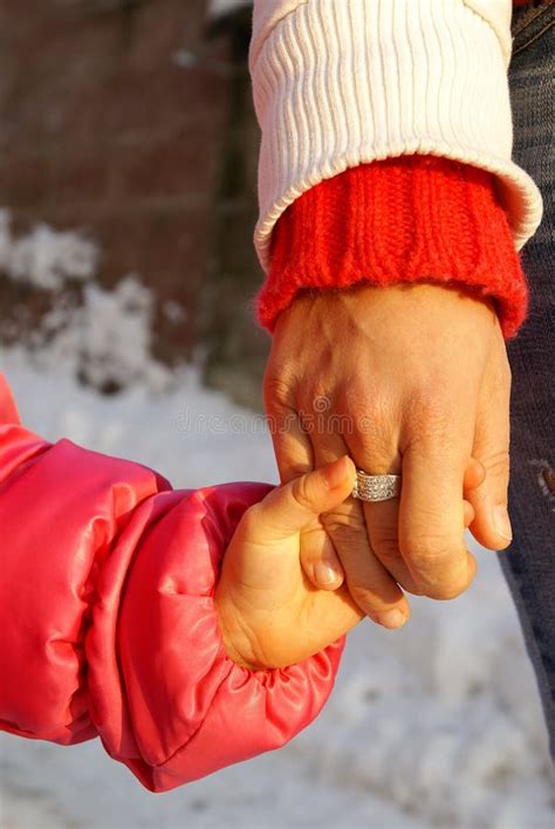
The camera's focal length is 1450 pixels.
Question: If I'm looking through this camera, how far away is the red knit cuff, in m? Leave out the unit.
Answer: 0.528

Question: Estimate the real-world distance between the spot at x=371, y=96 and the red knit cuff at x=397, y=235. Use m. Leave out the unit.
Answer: 0.053

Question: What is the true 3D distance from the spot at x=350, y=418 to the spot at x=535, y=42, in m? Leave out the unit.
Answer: 0.183

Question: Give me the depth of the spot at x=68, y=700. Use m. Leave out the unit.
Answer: 0.575

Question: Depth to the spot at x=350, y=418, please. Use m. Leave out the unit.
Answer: 0.528

